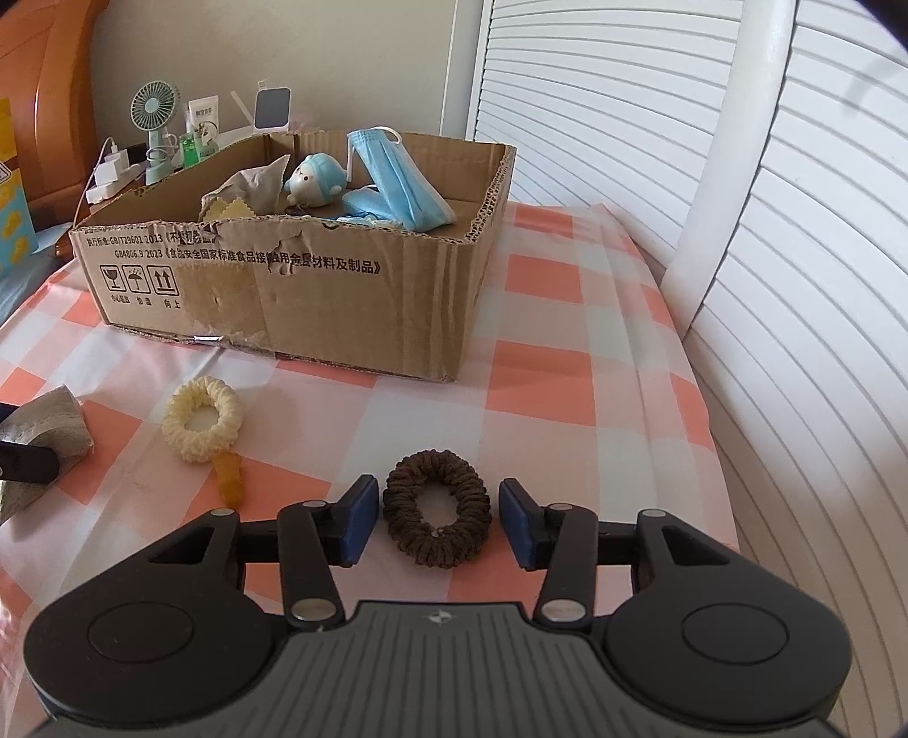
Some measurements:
In image terms, the vertical direction the small blue-hooded toy must move to reach the cream scrunchie at [206, 390] is down.
Distance to the camera of the brown scrunchie at [446, 546], compared with the small blue-hooded toy: closer.
toward the cream scrunchie at [206, 390], the camera-relative depth direction for the small blue-hooded toy: closer
The brown scrunchie at [446, 546] is the target; the vertical direction the small blue-hooded toy needs to travel in the image is down.
Sliding the brown scrunchie at [446, 546] over to the cardboard box at [285, 285] would move it in the image in this vertical direction: up.
Which way the brown scrunchie at [446, 546] moves to reach the cream scrunchie at [206, 390], left or right in the image: left.
The side of the image the brown scrunchie at [446, 546] must move toward to reach the cardboard box at [285, 285] is the left.
To be in the horizontal centre of the wrist-camera image, the small blue-hooded toy would need to be nudged to the right.
